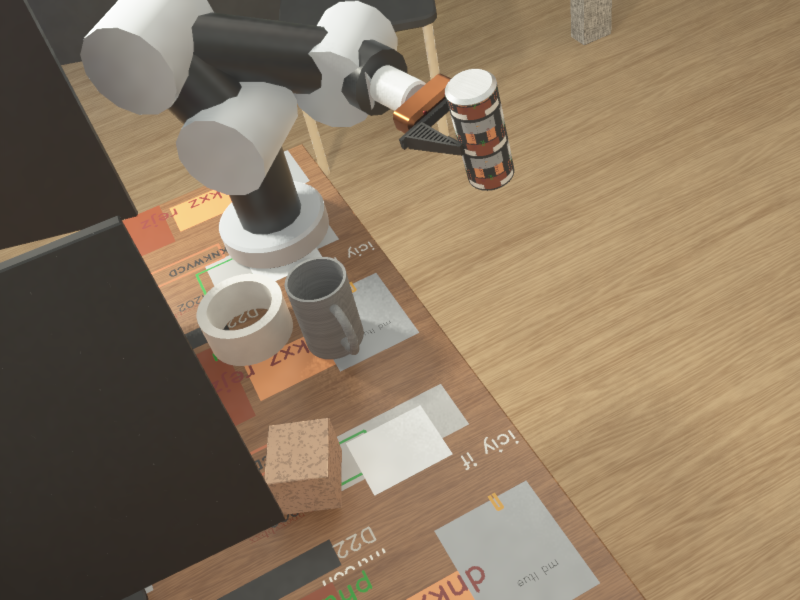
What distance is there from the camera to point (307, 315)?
858mm

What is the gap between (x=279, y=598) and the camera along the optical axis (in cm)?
72.7

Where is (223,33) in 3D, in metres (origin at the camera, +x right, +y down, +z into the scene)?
(-0.193, -0.291, 0.891)

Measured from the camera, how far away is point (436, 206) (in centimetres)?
233.5

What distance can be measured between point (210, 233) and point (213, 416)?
1.947 ft

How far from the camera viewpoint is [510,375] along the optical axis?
6.184ft

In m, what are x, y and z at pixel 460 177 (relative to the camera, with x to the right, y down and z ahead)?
(0.178, -0.361, 2.406)

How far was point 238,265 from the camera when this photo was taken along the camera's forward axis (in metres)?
1.042

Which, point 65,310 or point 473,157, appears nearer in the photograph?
point 65,310

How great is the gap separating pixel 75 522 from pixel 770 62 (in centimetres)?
257.1

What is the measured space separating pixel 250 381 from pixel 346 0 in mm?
1672

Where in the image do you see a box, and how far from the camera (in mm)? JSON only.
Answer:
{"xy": [304, 466], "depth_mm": 749}

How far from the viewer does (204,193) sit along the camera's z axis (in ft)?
3.803

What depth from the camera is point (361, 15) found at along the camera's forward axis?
0.986m

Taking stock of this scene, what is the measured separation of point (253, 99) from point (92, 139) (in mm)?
178

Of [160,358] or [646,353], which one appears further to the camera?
[646,353]

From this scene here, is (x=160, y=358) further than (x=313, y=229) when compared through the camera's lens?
No

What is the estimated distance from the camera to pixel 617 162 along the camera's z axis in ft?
7.657
